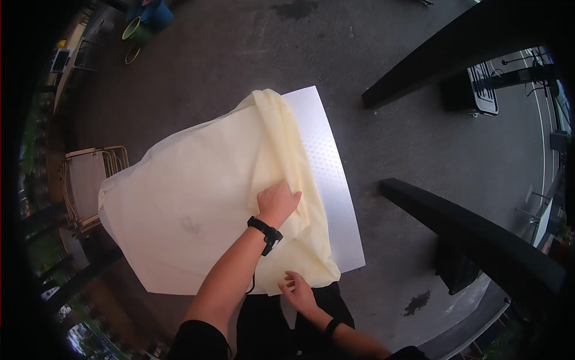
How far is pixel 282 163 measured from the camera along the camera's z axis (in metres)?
0.484

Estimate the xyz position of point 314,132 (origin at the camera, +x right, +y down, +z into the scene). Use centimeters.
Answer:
(4.4, -14.2, 49.3)

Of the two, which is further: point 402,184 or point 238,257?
point 402,184

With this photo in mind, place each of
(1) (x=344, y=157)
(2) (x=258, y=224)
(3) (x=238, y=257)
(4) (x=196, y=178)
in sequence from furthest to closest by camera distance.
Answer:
(1) (x=344, y=157) > (4) (x=196, y=178) > (2) (x=258, y=224) > (3) (x=238, y=257)

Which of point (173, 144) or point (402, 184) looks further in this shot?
point (402, 184)

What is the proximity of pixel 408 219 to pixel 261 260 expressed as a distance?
1.090m

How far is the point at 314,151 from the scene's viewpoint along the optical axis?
503 millimetres

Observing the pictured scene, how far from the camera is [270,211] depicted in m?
0.398

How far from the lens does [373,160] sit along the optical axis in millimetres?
1061

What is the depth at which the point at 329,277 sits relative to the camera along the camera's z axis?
20.46 inches

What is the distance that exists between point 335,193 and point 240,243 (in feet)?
1.000

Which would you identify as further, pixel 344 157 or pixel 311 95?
pixel 344 157

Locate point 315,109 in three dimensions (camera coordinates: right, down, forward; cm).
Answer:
(4.5, -20.4, 47.6)

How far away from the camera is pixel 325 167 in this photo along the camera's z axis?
51.1 centimetres

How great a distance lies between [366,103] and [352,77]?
0.611 feet

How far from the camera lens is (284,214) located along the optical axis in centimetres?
40.8

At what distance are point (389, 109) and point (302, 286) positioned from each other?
1.085 m

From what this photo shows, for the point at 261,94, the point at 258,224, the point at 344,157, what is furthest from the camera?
the point at 344,157

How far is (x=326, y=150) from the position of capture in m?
0.502

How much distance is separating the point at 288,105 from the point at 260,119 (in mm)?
83

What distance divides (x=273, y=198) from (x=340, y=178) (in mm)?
208

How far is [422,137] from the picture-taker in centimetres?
103.0

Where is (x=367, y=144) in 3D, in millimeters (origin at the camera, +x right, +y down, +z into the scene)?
(413, -237, 1041)
